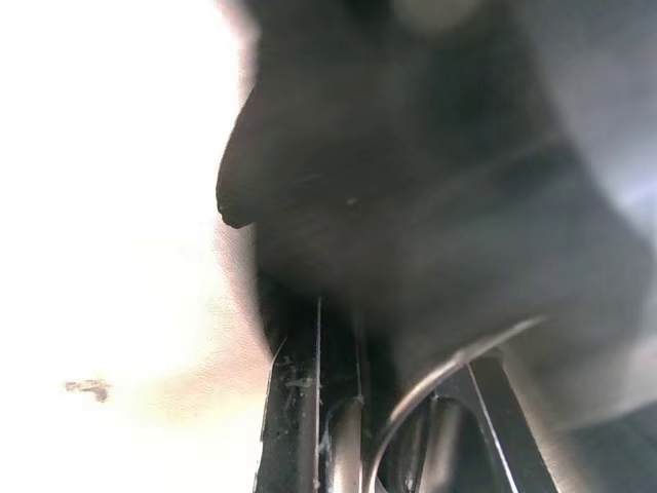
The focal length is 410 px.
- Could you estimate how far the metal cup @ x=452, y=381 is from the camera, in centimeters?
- 6.2 cm
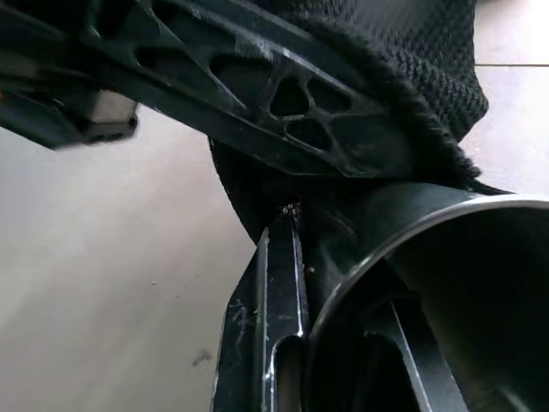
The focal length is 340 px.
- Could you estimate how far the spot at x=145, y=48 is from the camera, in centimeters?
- 6.1 cm
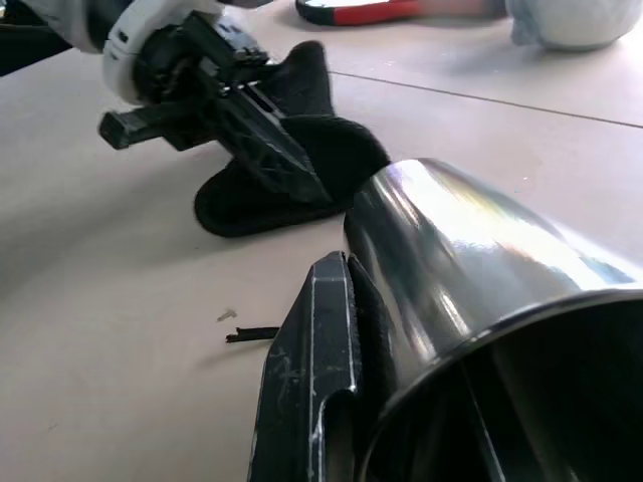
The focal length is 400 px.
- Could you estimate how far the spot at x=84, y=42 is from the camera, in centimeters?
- 21.1 cm
